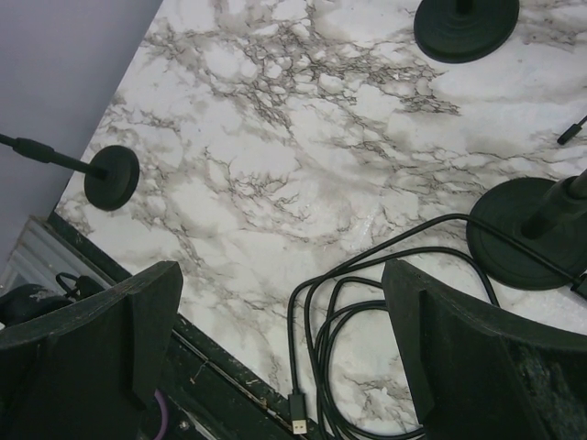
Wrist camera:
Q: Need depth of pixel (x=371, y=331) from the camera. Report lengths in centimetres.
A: Maybe 38.9 centimetres.
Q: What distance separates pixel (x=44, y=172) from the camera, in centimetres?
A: Maybe 64.1 centimetres.
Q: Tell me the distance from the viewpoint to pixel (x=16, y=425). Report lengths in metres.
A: Roughly 0.064 metres from the viewpoint.
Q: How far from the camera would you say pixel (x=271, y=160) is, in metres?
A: It's about 0.480 metres away.
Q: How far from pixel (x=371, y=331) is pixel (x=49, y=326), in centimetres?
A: Around 35.1 centimetres, point to point.
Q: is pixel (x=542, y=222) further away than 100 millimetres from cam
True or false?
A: True.
